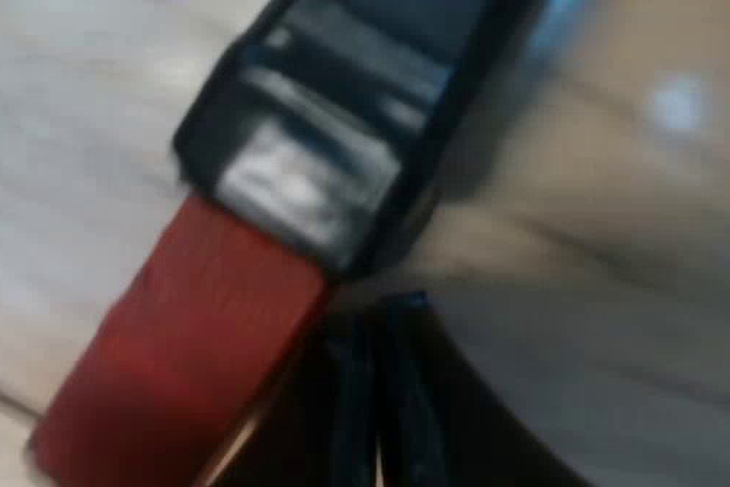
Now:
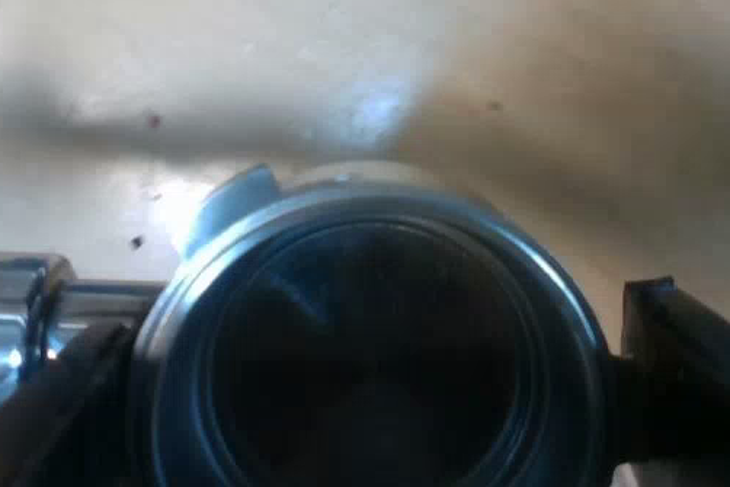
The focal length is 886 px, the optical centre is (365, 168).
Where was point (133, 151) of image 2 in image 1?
out of view
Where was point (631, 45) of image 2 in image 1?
out of view
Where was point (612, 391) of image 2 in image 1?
moved
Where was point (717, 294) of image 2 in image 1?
out of view
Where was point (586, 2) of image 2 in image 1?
out of view
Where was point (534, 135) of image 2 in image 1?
out of view
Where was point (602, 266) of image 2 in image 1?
out of view
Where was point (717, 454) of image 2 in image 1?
on the gripper
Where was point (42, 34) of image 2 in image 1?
out of view
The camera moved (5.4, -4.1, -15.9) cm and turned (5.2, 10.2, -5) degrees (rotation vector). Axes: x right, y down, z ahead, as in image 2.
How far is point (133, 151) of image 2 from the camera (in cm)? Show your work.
Match in image 1: out of view, so can't triangulate
Depth ≈ 26.4 cm
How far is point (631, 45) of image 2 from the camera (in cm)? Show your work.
Match in image 1: out of view, so can't triangulate
Depth ≈ 24.1 cm
